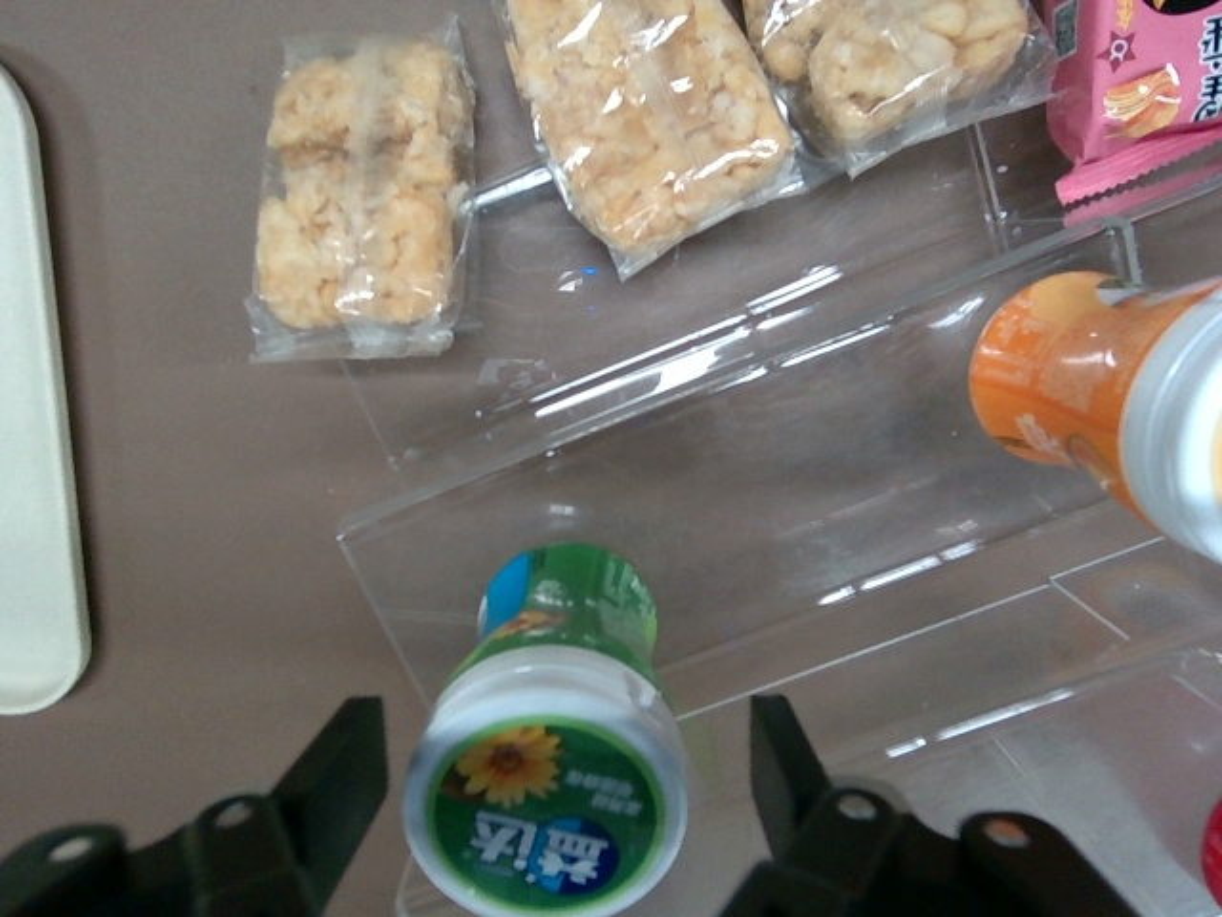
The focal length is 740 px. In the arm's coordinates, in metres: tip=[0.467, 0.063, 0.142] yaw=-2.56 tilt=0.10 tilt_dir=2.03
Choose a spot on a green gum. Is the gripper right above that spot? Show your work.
Green gum: at (550, 765)
Going straight down, the gripper lands at: (573, 712)
Gap right in the image ≈ -0.003 m
Gap up in the image ≈ 0.002 m
Image right, in the arm's axes = (cos(yaw), sin(yaw)) = (cos(-2.56), sin(-2.56)) = (-0.836, -0.549)
Image up, in the arm's axes = (-sin(yaw), cos(yaw)) = (0.549, -0.836)
Move = gap right * image right + gap up * image up = -0.003 * (-0.836, -0.549) + 0.002 * (0.549, -0.836) = (0.004, 0.000) m
New position = tip + move = (0.467, 0.063) + (0.004, 0.000) = (0.471, 0.063) m
Distance to move = sqrt(0.004^2 + 0.000^2) = 0.004 m
Lined up (within 0.02 m)? 0.004 < 0.02, so yes
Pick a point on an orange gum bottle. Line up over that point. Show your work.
Orange gum bottle: at (1108, 383)
Going straight down, the gripper lands at: (573, 712)
Gap right in the image ≈ 0.107 m
Gap up in the image ≈ 0.068 m
Image right, in the arm's axes = (cos(yaw), sin(yaw)) = (cos(-2.56), sin(-2.56)) = (-0.836, -0.549)
Image up, in the arm's axes = (-sin(yaw), cos(yaw)) = (0.549, -0.836)
Move = gap right * image right + gap up * image up = 0.107 * (-0.836, -0.549) + 0.068 * (0.549, -0.836) = (-0.052, -0.116) m
New position = tip + move = (0.467, 0.063) + (-0.052, -0.116) = (0.415, -0.053) m
Distance to move = sqrt((-0.052)^2 + (-0.116)^2) = 0.127 m
Lined up before moving (within 0.02 m)? 0.127 >= 0.02, so no
